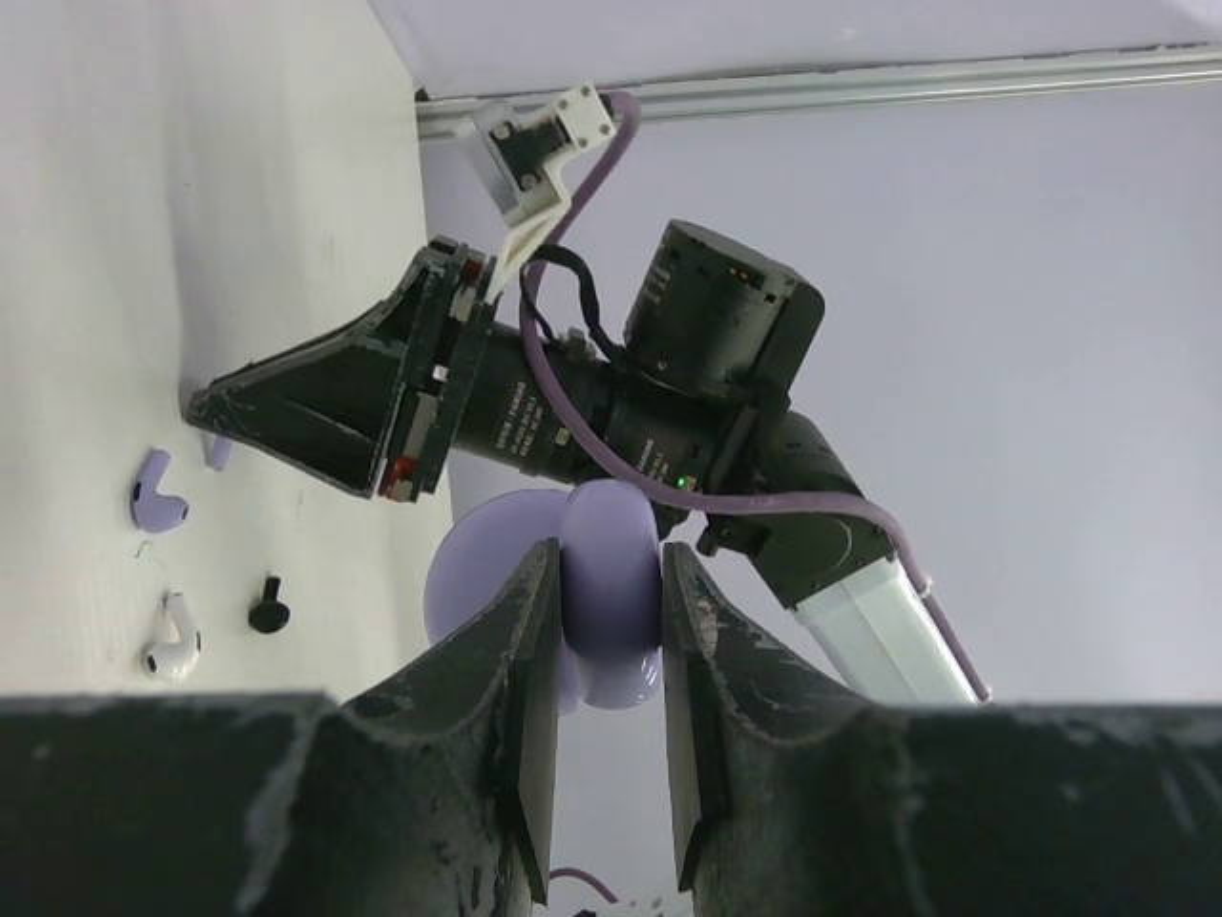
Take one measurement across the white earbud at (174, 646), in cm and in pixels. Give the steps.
Real size ≈ 2.5 cm
Edges: (162, 678), (189, 611)
Apparent size = sqrt((189 - 162)^2 + (678 - 611)^2) = 72 px
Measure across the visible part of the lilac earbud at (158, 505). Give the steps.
Real size ≈ 2.6 cm
Edges: (143, 464), (167, 530)
Apparent size = sqrt((167 - 143)^2 + (530 - 464)^2) = 70 px
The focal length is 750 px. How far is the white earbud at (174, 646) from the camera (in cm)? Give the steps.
Distance = focal length * real size / apparent size = 750 * 2.5 / 72 = 26.0 cm
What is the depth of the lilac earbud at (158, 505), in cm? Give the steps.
Distance = focal length * real size / apparent size = 750 * 2.6 / 70 = 27.9 cm
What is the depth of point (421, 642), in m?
0.61
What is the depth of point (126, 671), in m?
0.25
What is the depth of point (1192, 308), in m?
0.82
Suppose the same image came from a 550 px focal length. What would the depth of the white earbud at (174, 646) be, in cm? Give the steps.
Distance = focal length * real size / apparent size = 550 * 2.5 / 72 = 19.1 cm
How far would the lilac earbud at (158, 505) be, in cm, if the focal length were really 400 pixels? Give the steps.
Distance = focal length * real size / apparent size = 400 * 2.6 / 70 = 14.9 cm
